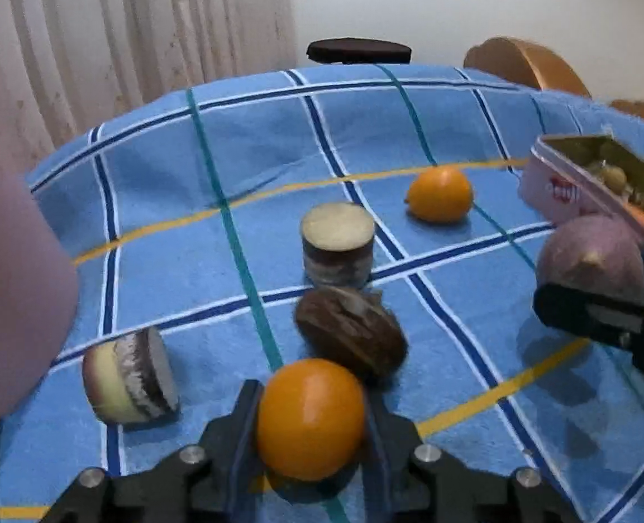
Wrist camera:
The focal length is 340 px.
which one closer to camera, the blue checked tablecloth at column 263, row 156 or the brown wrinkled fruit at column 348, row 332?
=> The brown wrinkled fruit
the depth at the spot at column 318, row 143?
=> 22.8 cm
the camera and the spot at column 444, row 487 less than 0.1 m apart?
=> Yes
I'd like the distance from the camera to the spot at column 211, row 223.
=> 19.6 cm
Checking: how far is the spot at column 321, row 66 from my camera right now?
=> 25.2 cm
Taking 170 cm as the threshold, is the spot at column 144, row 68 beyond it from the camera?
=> No
